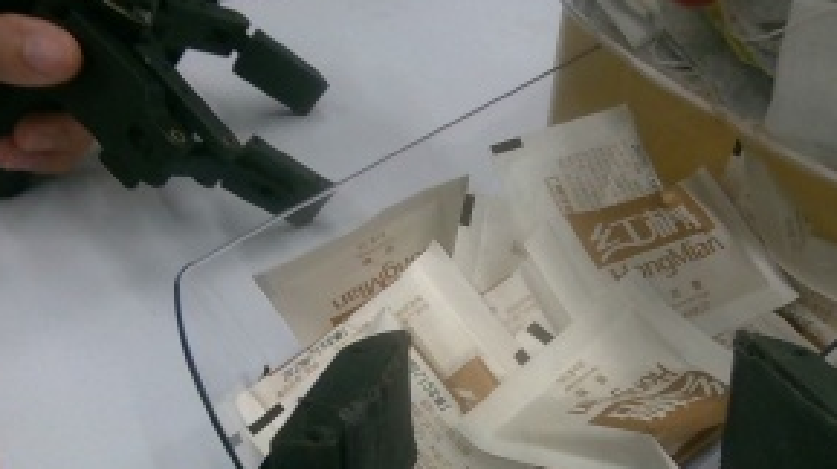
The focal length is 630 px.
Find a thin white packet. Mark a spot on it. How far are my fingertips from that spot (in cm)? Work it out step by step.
Where the fingertips would meet: pixel (561, 369), depth ≈ 11.2 cm
Thin white packet: pixel (331, 279), depth ≈ 18.6 cm
Ahead = object depth − fingertip depth = 18.6 − 11.2 = 7.4 cm
Right of the fingertips ≈ -6.2 cm
Down from the fingertips ≈ -2.2 cm
Total distance = √(ahead² + right² + down²) = √(7.4² + (-6.2)² + (-2.2)²) = 9.9 cm
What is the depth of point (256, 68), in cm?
29.8
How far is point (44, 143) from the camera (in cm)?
23.9
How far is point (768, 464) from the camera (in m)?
0.086
